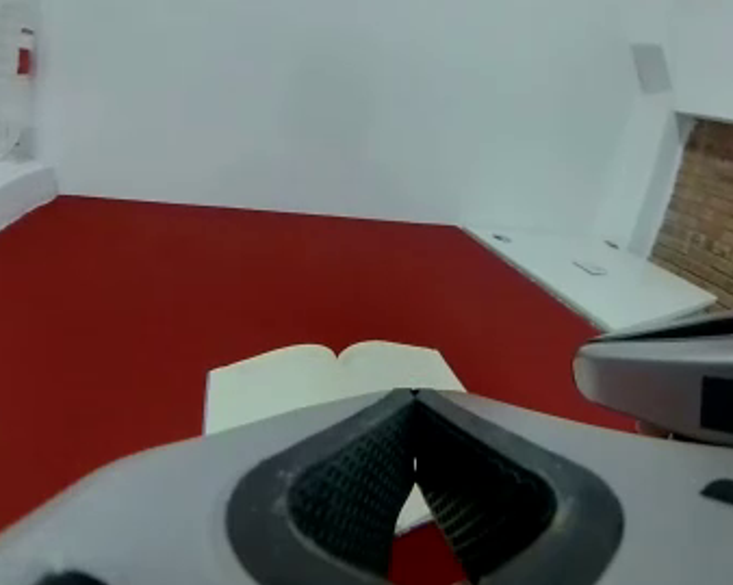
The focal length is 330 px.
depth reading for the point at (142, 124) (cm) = 67.4
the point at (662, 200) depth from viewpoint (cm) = 110.3
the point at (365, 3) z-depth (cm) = 63.8
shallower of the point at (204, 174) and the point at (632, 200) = point at (204, 174)
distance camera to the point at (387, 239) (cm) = 83.9
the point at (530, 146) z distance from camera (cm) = 96.7
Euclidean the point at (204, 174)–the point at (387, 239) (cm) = 50.6
